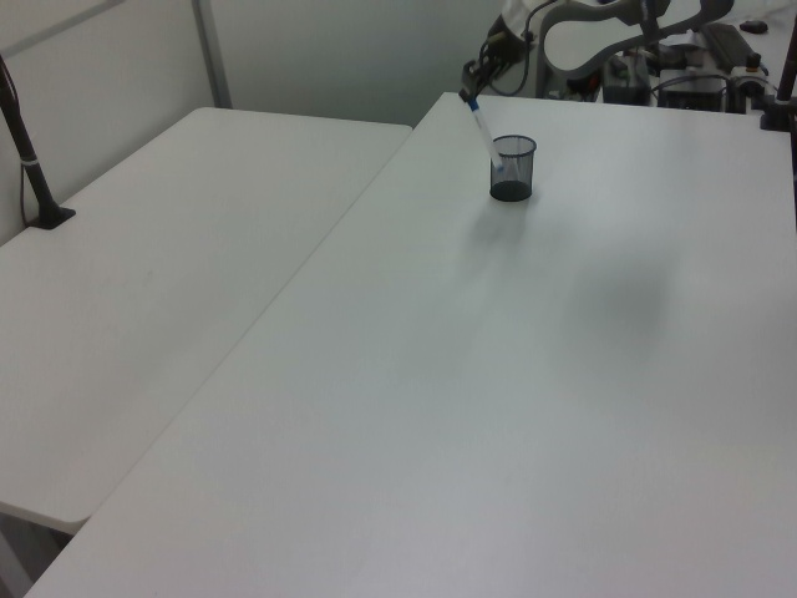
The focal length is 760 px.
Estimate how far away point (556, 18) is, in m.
1.024
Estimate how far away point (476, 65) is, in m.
1.225
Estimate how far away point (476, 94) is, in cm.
133.2
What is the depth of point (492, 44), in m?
1.203
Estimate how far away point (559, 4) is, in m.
1.102
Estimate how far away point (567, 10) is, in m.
1.016
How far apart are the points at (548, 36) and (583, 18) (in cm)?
5.3
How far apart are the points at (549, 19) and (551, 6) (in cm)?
8.3
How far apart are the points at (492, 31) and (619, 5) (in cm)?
26.9
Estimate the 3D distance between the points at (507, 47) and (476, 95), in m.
0.153
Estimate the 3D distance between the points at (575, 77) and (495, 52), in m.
0.191
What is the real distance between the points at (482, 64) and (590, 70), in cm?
23.5
